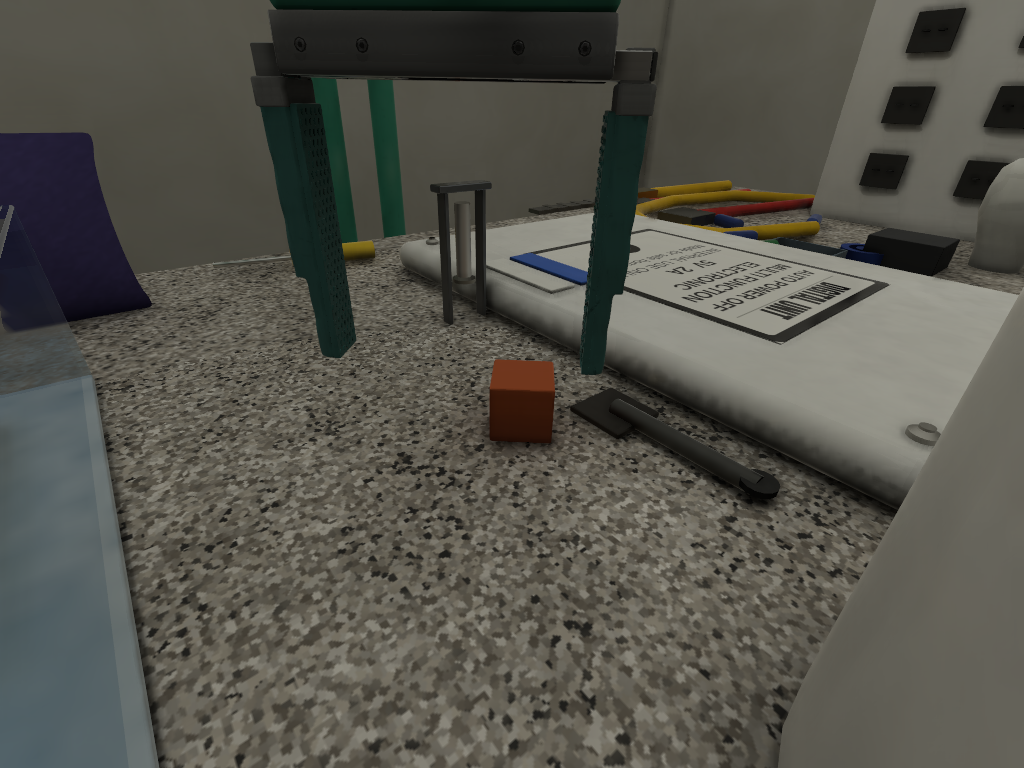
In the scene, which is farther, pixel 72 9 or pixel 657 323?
pixel 72 9

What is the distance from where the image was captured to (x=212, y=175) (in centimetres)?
167.9

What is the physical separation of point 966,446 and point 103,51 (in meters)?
2.055

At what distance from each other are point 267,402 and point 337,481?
0.140 metres

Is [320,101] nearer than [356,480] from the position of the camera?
No

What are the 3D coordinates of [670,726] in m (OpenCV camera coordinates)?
(0.070, 0.151, 0.217)

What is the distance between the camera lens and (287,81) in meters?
0.202

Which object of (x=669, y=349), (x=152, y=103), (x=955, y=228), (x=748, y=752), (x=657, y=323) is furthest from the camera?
(x=152, y=103)

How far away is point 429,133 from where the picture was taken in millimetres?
2104

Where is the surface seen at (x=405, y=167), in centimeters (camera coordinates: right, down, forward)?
(-45.6, -92.7, 209.6)

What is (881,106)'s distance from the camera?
3.585 feet

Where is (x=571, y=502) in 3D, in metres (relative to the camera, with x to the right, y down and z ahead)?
(0.041, 0.082, 0.337)

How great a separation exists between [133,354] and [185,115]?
1.495m

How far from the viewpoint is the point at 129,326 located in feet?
1.888

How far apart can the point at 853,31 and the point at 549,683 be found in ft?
9.480

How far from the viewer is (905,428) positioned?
34.4 centimetres

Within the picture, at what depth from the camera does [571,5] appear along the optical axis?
17.1 cm

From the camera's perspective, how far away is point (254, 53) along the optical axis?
7.77 inches

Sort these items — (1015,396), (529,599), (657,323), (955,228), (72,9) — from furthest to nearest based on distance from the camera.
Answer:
(72,9), (955,228), (657,323), (529,599), (1015,396)

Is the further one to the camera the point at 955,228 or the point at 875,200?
the point at 875,200

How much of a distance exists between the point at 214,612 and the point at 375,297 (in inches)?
19.00

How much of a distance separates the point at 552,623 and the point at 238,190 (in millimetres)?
1967

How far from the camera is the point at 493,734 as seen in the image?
0.212 meters
